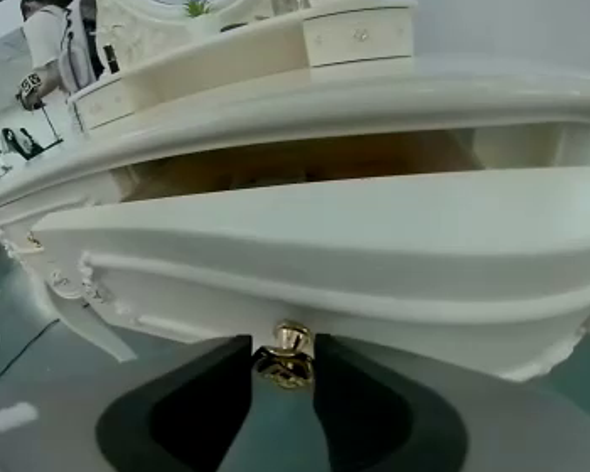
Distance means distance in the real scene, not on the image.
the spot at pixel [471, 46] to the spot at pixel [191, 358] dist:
0.727m
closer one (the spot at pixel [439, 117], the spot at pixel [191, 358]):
the spot at pixel [191, 358]
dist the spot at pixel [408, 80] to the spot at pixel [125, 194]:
0.280m
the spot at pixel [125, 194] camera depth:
0.242m
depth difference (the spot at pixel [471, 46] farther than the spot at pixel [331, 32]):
0.105m
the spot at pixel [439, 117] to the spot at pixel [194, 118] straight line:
0.157m
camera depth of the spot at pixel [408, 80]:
0.118m
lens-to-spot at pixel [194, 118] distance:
0.159m
